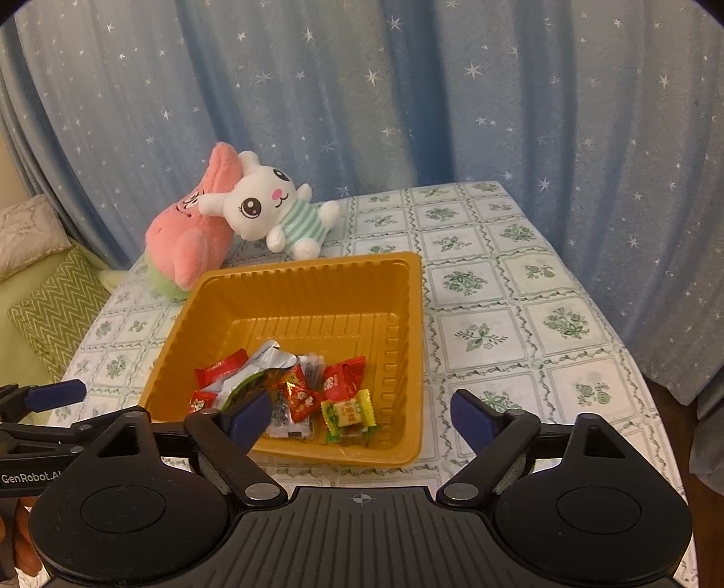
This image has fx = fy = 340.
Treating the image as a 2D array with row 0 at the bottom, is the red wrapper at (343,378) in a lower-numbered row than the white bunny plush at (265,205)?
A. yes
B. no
A
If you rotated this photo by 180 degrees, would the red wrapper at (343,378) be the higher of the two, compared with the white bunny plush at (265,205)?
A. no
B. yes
B
